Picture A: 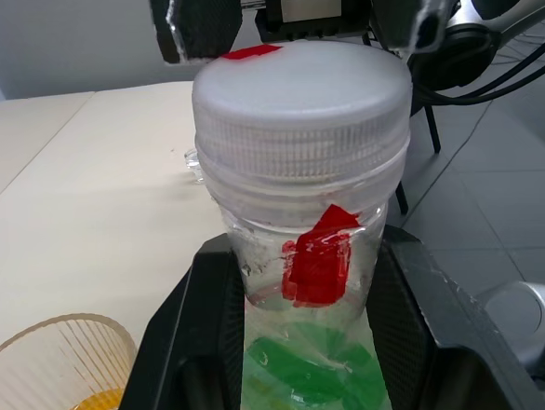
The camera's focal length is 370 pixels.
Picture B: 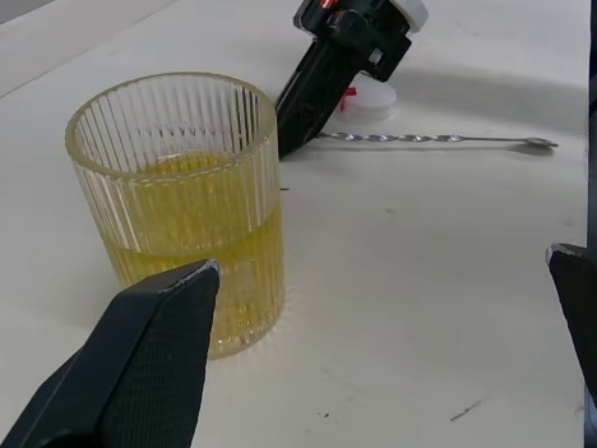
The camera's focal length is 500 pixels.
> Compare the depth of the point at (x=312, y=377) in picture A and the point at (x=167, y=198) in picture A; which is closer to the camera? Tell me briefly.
The point at (x=312, y=377) in picture A.
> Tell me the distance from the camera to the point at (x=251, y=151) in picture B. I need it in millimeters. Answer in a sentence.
The point at (x=251, y=151) in picture B sits about 163 millimeters away.
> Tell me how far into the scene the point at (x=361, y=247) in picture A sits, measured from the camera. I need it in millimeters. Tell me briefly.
Maybe 67 millimeters.
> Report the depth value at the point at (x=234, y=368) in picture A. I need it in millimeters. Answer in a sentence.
The depth is 66 millimeters.
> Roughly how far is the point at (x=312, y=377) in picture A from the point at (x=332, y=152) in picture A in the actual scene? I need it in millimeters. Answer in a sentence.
That's roughly 62 millimeters.
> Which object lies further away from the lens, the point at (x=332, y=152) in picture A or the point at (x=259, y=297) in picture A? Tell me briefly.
Looks like the point at (x=259, y=297) in picture A.
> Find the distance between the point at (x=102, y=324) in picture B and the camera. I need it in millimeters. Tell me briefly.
Depth: 72 millimeters.
